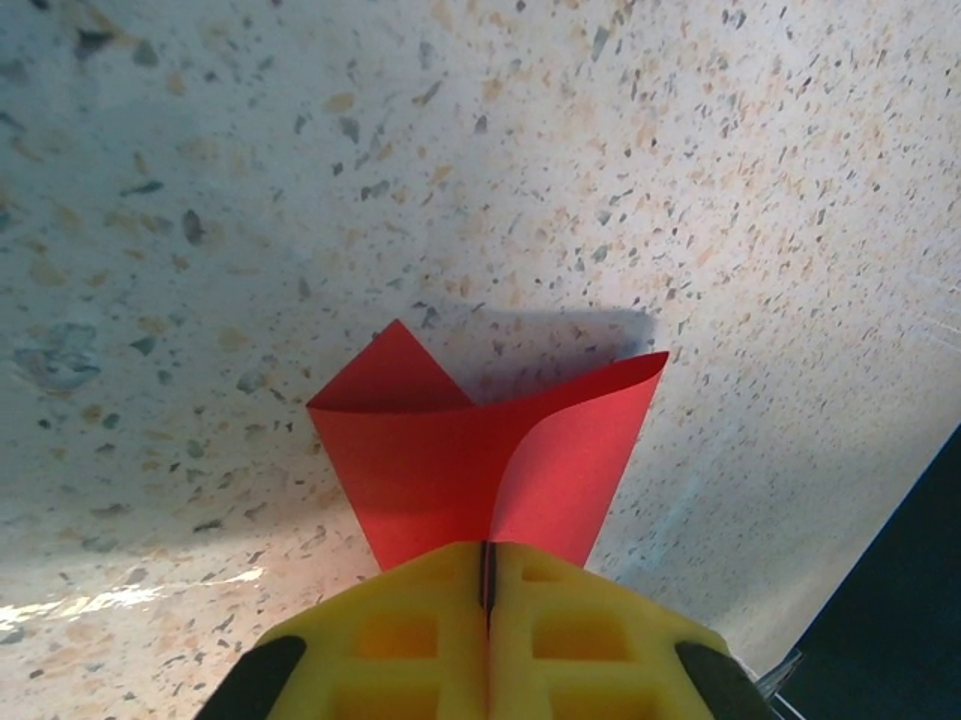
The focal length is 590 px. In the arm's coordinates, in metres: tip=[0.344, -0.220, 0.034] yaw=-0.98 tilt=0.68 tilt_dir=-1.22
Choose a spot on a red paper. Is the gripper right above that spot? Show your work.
Red paper: pixel (439, 468)
Where the gripper would land: (443, 523)
Offset right in the image ≈ 0.001 m
Offset up in the image ≈ 0.010 m
Image right, in the arm's axes = (cos(yaw), sin(yaw)) = (cos(-0.98), sin(-0.98)) = (0.557, -0.830)
Image up, in the arm's axes = (-sin(yaw), cos(yaw)) = (0.830, 0.557)
Move = offset right · image right + offset up · image up = 0.001 · (0.557, -0.830) + 0.010 · (0.830, 0.557) = (0.009, 0.005) m
New position = tip + move = (0.344, -0.220) + (0.009, 0.005) = (0.353, -0.215) m
Distance to move = √(0.009² + 0.005²) = 0.010 m
Lined up (within 0.02 m)? 0.010 < 0.02, so yes
